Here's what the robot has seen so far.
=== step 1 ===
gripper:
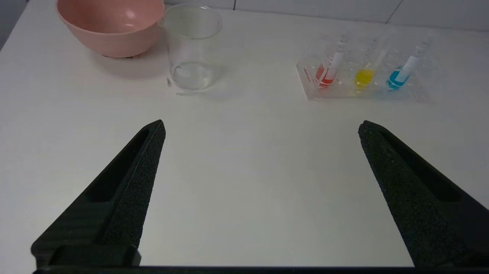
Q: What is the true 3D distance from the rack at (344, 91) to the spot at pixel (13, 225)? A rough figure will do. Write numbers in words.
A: Fifty centimetres
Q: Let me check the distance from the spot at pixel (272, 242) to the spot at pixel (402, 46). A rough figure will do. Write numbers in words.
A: Fifty-four centimetres
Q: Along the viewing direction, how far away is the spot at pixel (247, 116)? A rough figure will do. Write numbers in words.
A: Thirty-nine centimetres
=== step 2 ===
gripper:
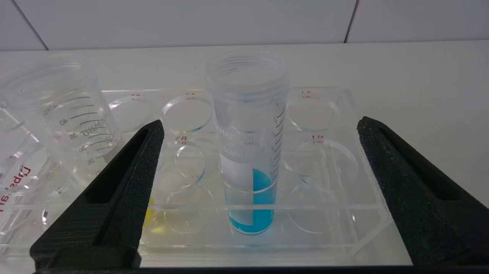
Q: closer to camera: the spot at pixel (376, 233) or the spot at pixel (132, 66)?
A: The spot at pixel (376, 233)
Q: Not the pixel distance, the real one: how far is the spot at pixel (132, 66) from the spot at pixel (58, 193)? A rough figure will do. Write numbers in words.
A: Seventeen centimetres
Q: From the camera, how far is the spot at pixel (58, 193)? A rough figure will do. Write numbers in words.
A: Nineteen centimetres
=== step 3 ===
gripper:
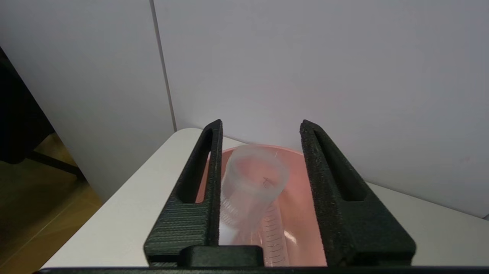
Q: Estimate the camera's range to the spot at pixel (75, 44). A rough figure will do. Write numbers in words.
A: Thirty-four centimetres
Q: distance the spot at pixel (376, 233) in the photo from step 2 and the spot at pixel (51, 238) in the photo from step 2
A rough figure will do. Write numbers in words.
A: Eighteen centimetres
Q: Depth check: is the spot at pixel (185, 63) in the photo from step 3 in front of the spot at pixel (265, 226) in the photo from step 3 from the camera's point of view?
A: No
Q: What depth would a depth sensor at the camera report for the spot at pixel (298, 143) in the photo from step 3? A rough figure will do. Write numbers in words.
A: Thirty-one centimetres
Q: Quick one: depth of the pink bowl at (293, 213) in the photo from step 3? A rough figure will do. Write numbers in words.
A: Twenty-four centimetres
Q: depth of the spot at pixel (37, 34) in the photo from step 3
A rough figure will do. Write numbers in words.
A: Thirty-six centimetres
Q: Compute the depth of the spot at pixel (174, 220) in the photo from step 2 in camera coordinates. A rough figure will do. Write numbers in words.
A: Seventeen centimetres
